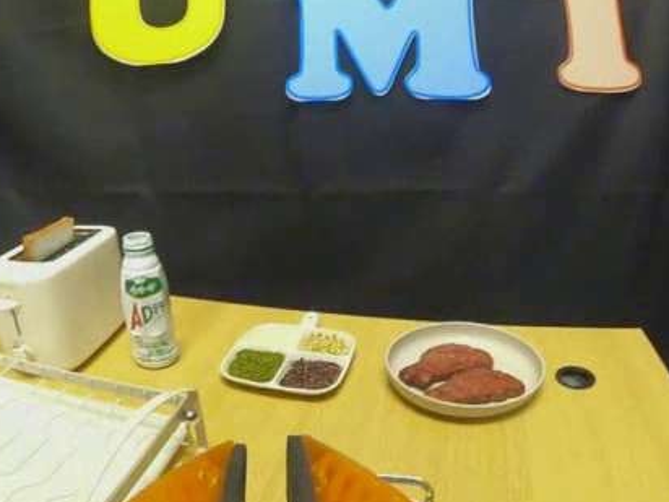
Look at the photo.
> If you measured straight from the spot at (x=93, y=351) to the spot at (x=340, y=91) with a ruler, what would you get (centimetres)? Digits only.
60
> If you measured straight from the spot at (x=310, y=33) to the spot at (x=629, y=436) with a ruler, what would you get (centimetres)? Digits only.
80
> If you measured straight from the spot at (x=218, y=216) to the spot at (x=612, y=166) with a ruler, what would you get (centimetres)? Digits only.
71
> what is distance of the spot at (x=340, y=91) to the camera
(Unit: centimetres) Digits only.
84
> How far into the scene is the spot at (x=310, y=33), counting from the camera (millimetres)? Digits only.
805
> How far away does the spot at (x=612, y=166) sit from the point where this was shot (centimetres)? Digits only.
83
